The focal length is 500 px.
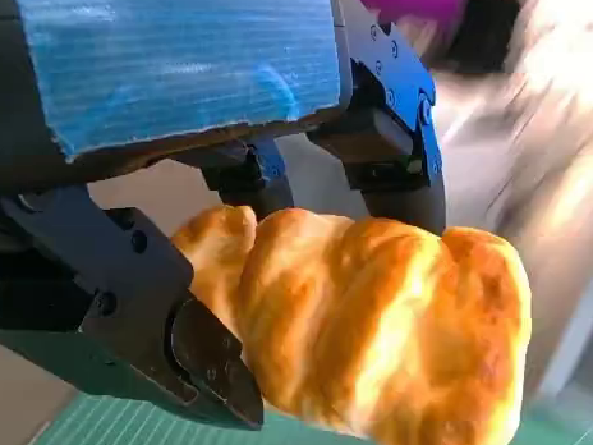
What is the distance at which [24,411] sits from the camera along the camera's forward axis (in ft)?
1.268

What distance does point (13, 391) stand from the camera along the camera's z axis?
1.310ft

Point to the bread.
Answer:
[372,330]

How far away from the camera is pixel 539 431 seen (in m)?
0.436

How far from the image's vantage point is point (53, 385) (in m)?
0.409

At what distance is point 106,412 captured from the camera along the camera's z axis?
0.396 metres
